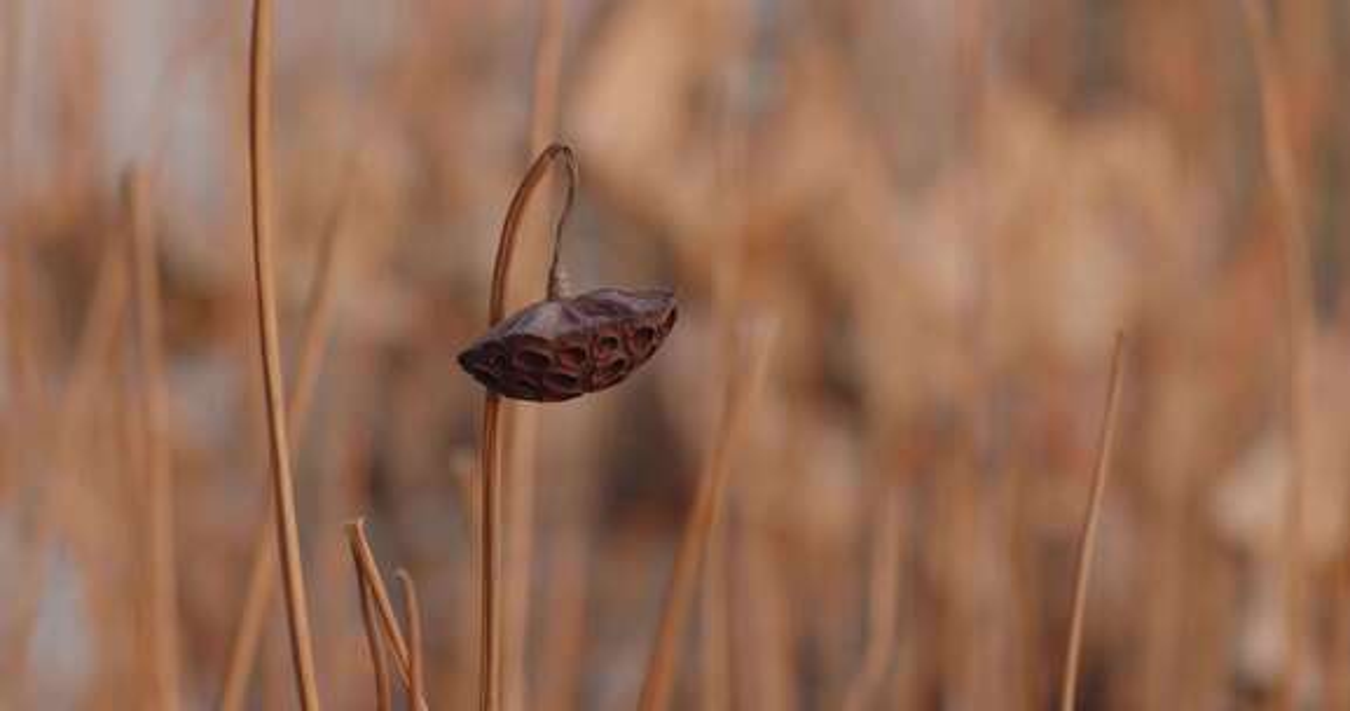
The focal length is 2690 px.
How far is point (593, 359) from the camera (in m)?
1.12
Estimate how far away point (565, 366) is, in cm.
110.5
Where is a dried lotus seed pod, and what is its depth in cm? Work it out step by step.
Pixel: (572, 344)
Edges: (469, 373), (677, 312)
Size in the image = √((677 − 469)² + (373 − 312)²) = 217 px
Physical size ≈ 9.0 cm
Depth = focal length × physical size / size in the image = 2690 × 9.0 / 217 = 111.6 cm
